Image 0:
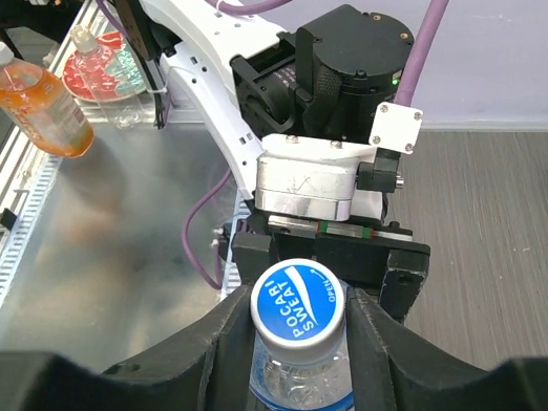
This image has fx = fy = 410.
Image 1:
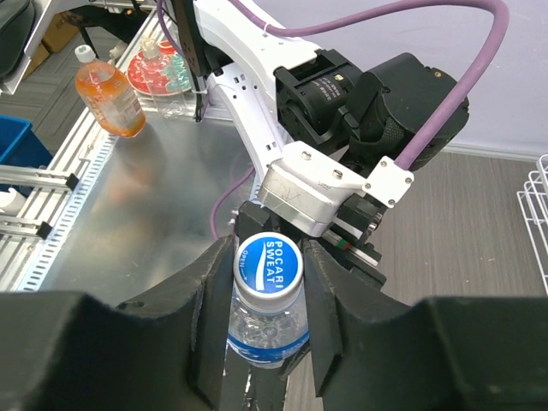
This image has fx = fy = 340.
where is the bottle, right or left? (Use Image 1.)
Left.

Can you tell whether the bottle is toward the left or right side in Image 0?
Left.

